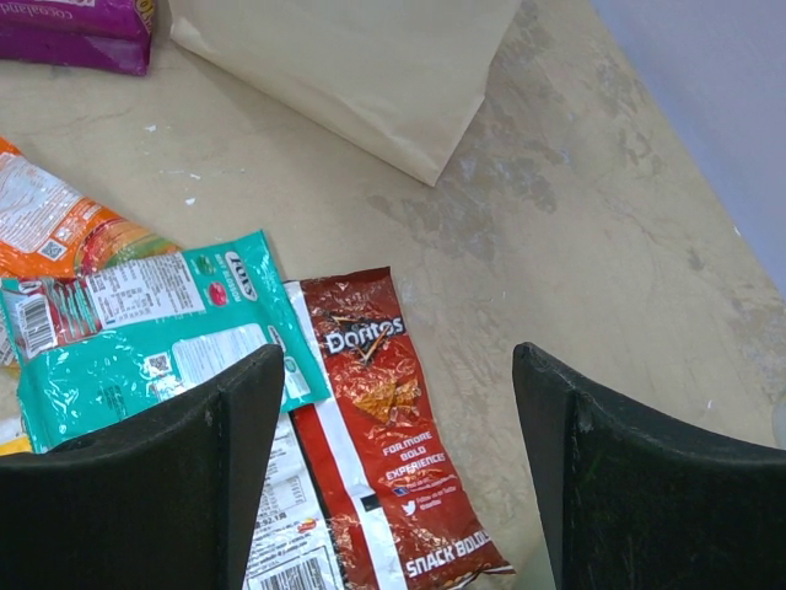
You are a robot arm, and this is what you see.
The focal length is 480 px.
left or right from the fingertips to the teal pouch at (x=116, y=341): Left
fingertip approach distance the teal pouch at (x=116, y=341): 0.076 meters
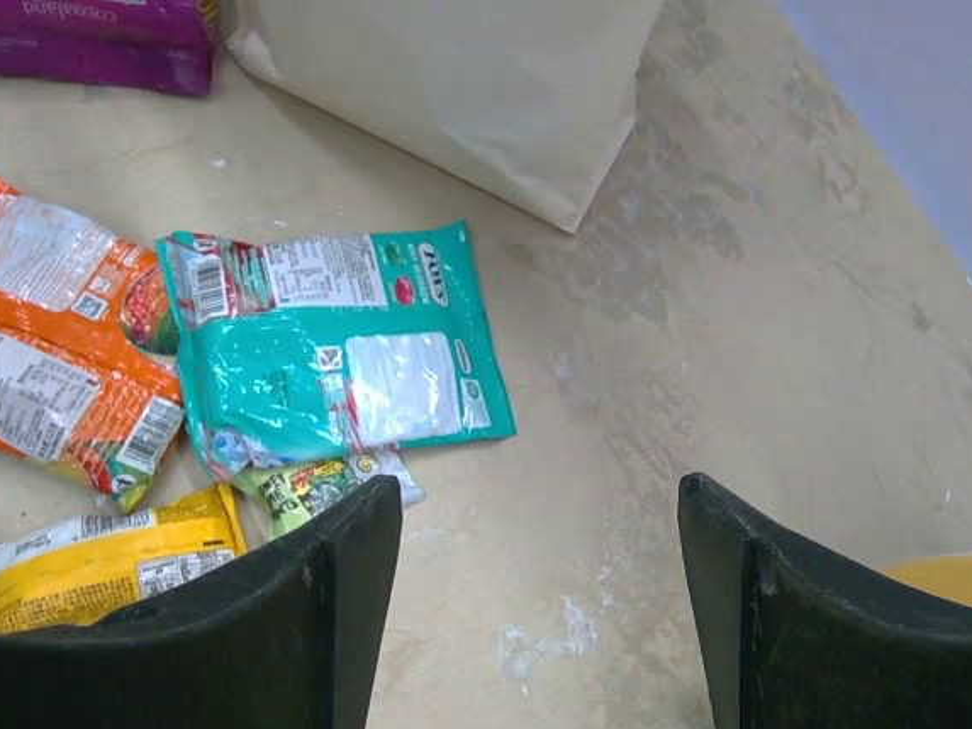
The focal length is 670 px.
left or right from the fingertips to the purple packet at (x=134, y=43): Left
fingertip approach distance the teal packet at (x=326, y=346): 0.165 meters
